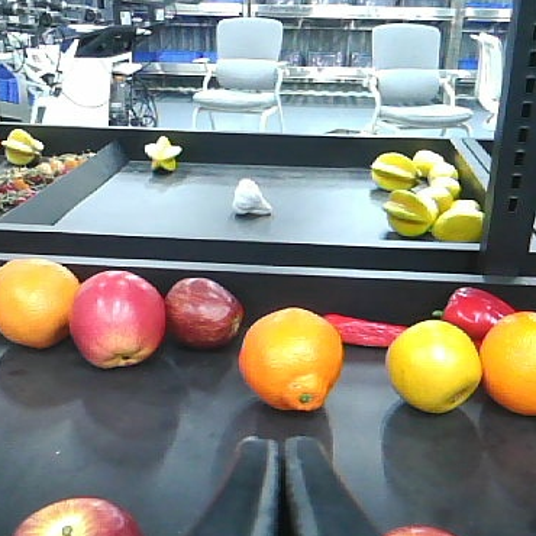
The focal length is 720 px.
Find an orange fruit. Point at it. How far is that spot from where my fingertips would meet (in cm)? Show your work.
Where the fingertips would meet: at (286, 492), depth ≈ 12.0 cm
Orange fruit: at (290, 361), depth ≈ 60.6 cm
Ahead = object depth - fingertip depth = 60.6 - 12.0 = 48.6 cm
Right of the fingertips ≈ 0.4 cm
Down from the fingertips ≈ 1.1 cm
Distance = √(ahead² + right² + down²) = √(48.6² + 0.4² + 1.1²) = 48.6 cm
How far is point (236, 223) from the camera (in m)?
1.157
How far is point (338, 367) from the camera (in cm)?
63.2
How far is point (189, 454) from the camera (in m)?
0.586
